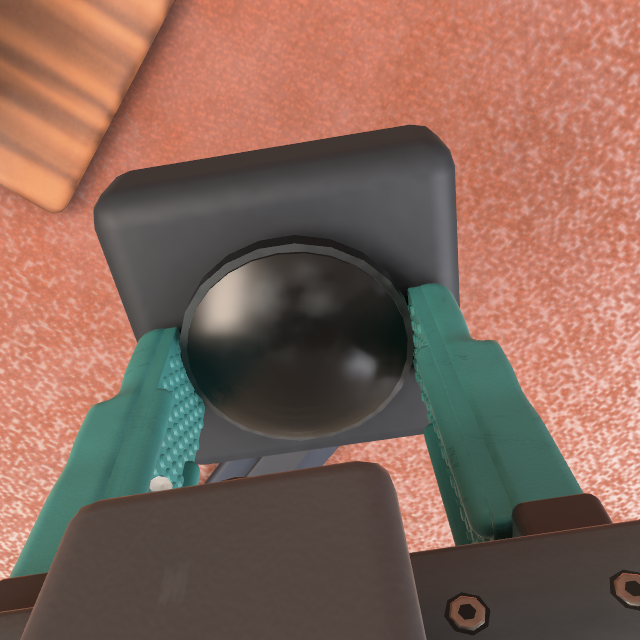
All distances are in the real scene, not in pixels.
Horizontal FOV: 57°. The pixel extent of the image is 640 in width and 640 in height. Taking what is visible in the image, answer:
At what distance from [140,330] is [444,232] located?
8.2 centimetres

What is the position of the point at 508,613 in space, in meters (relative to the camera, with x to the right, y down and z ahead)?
(0.020, 0.031, 0.062)

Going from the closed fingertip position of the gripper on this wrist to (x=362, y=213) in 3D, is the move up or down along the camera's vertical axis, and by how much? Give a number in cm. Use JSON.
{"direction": "up", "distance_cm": 3.4}

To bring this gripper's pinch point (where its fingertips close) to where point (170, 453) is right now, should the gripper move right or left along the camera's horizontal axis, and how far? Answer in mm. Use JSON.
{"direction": "left", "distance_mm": 28}

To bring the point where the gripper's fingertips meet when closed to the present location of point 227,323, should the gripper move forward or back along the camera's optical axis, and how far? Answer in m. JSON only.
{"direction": "back", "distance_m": 0.019}

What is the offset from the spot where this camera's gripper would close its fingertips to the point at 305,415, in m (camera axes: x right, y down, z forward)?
(0.001, 0.016, -0.006)

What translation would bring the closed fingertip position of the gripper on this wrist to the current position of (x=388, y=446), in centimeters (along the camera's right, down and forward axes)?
(5.3, 8.0, 25.1)

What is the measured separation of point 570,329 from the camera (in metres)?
0.366

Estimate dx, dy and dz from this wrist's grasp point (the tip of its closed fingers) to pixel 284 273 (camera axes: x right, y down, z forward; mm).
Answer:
(-3, -19, -23)

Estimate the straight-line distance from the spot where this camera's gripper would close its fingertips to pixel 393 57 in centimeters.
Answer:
18.9

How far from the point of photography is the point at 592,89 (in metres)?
0.294

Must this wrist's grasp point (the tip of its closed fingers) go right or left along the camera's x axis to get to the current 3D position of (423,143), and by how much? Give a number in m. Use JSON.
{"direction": "right", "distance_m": 0.029}

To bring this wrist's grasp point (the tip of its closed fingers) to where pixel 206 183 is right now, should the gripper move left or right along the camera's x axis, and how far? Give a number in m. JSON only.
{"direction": "left", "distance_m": 0.022}

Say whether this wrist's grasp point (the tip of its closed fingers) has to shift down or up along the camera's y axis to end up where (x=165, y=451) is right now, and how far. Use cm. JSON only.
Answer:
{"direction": "down", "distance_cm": 2.0}

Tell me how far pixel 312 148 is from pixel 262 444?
0.284ft

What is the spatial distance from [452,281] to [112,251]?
8.6 centimetres

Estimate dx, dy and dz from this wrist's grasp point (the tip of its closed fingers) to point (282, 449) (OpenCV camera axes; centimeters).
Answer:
(-0.6, 3.1, 1.9)

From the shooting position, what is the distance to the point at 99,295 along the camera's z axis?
34.2cm

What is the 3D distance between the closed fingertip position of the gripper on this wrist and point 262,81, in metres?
0.181

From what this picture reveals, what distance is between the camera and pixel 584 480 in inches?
17.04
